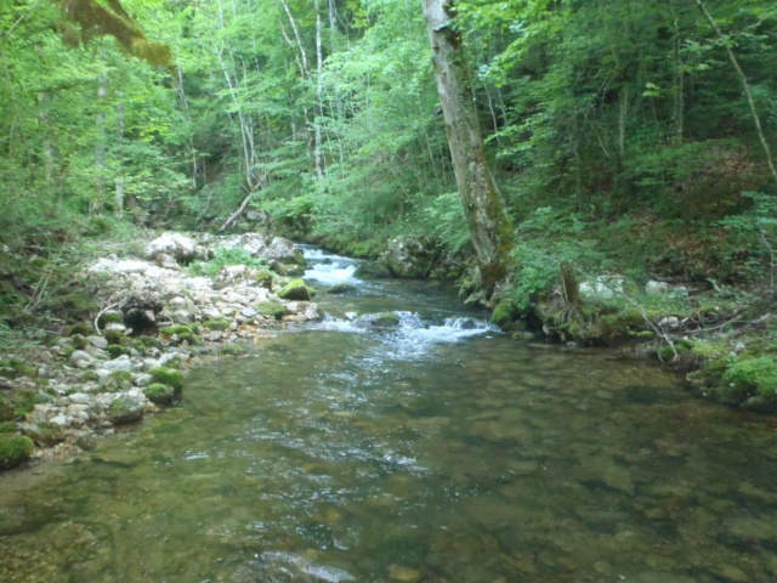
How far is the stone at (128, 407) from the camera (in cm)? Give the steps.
Edge pixels: (107, 410), (144, 410)
Physical size ≈ 31.1 cm
Size in the image = 144 − 107 = 37 px
Focal length ≈ 520 px
Distance from the camera = focal length × physical size / size in the image = 520 × 31.1 / 37 = 437.1 cm
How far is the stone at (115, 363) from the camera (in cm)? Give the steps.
Edge pixels: (102, 365), (132, 364)
Physical size ≈ 30.1 cm
Size in the image = √((132 − 102)² + (365 − 364)²) = 30 px
Distance from the camera = focal length × physical size / size in the image = 520 × 30.1 / 30 = 521.7 cm
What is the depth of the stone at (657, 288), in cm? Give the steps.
Edge pixels: (644, 287), (667, 290)
Physical size ≈ 33.4 cm
Size in the image = √((667 − 644)² + (290 − 287)²) = 23 px
Distance from the camera = focal length × physical size / size in the image = 520 × 33.4 / 23 = 755.1 cm
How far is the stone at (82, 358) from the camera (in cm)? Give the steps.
Edge pixels: (69, 359), (95, 359)
Physical size ≈ 26.8 cm
Size in the image = 95 − 69 = 26 px
Distance from the camera = focal length × physical size / size in the image = 520 × 26.8 / 26 = 536.0 cm
